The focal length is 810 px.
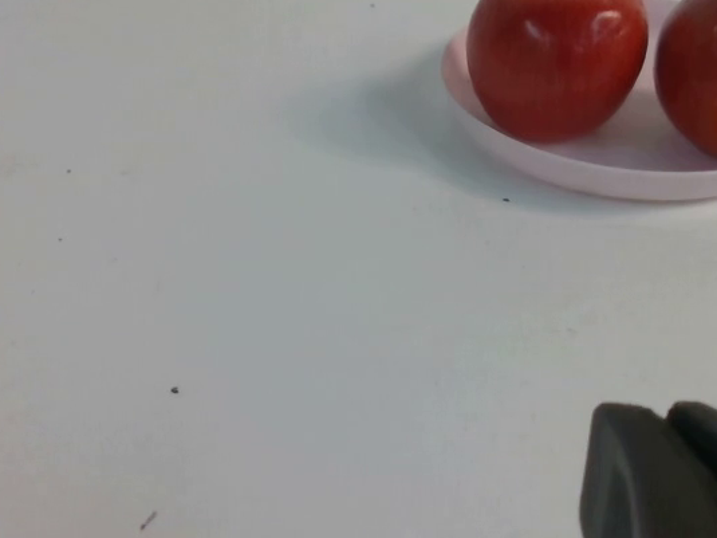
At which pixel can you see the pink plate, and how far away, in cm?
(589,167), 34.8 cm

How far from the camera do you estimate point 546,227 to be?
34.8 cm

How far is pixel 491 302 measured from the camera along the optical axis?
31.3 cm

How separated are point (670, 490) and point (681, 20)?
314mm

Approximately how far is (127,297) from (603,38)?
0.22 metres

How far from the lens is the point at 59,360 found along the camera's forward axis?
0.30 m

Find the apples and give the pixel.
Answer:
(558, 47)

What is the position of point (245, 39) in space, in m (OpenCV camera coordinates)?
(-0.069, -0.141, 0.501)

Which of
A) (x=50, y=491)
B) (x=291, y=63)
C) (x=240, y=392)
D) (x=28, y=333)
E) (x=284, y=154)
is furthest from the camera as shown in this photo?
(x=291, y=63)

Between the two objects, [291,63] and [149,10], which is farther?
[149,10]

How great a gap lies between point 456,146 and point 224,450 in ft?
0.67

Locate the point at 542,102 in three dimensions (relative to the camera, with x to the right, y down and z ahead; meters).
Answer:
(0.080, -0.073, 0.359)

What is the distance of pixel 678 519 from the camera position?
0.261 feet

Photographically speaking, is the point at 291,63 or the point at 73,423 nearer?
the point at 73,423

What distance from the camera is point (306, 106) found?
43.6 cm

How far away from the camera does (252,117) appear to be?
0.43 meters

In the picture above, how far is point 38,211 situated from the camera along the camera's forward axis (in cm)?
36.9

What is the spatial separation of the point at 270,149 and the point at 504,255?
136mm

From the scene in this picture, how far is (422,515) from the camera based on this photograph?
242 millimetres
